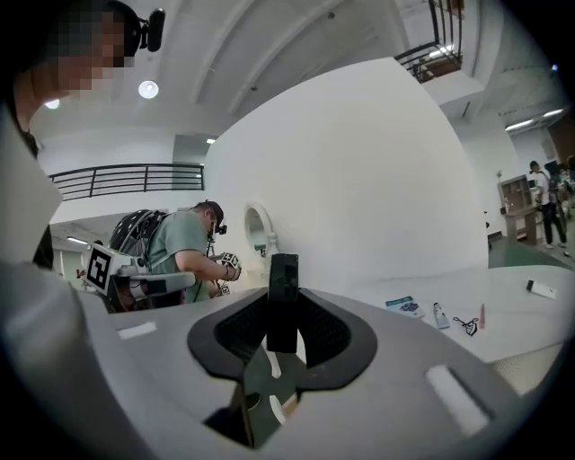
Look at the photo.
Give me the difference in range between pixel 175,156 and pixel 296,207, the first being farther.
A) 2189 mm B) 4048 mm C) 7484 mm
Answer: A)
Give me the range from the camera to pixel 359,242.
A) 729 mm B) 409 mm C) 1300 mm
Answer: A)
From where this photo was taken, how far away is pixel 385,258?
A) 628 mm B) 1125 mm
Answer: A)
